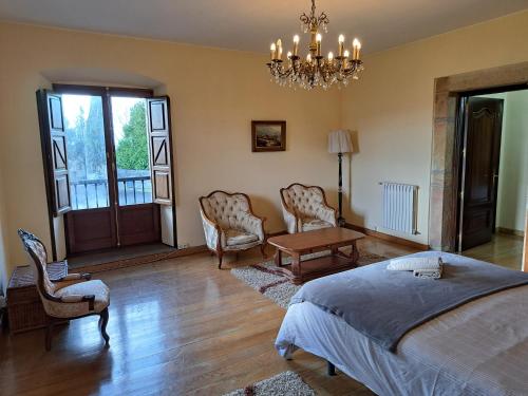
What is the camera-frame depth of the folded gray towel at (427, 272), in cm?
255.7
